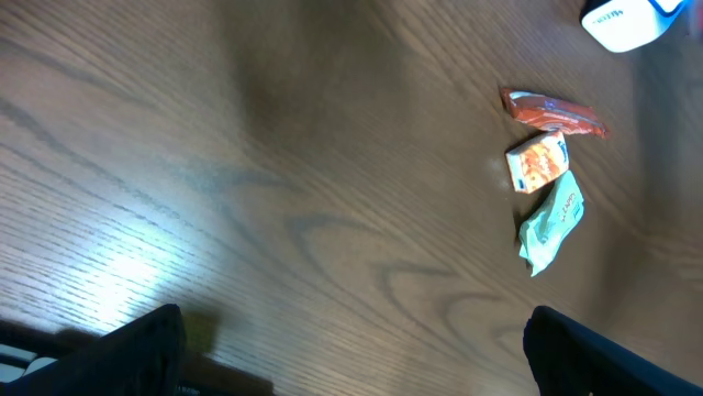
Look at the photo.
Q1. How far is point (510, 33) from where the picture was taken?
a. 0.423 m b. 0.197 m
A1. a. 0.423 m

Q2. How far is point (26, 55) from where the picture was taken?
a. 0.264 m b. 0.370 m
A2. a. 0.264 m

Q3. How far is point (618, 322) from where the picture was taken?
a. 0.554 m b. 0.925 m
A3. a. 0.554 m

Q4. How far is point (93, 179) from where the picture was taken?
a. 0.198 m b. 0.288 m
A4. b. 0.288 m

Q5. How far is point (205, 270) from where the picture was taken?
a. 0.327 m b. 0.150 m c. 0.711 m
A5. a. 0.327 m

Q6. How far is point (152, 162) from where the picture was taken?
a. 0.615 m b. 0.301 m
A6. b. 0.301 m

